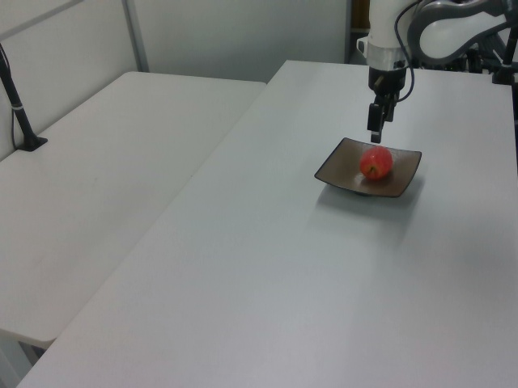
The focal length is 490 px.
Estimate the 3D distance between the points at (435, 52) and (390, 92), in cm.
18.1
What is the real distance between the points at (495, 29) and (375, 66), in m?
0.236
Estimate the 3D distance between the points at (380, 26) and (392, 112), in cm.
25.2
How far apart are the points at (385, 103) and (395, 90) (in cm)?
3.6
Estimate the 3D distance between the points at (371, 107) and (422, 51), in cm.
18.8
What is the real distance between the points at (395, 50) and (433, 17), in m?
0.133
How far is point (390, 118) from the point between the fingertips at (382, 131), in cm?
4.5
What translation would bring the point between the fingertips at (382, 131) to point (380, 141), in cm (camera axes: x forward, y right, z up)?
-4.0, -1.5, -2.6
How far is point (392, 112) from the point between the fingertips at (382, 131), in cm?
5.1
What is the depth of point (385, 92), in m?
1.011
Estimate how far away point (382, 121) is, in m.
1.045
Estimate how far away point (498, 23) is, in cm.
79.6
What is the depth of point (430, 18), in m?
0.815
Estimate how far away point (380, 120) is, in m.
1.017
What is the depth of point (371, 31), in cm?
95.2
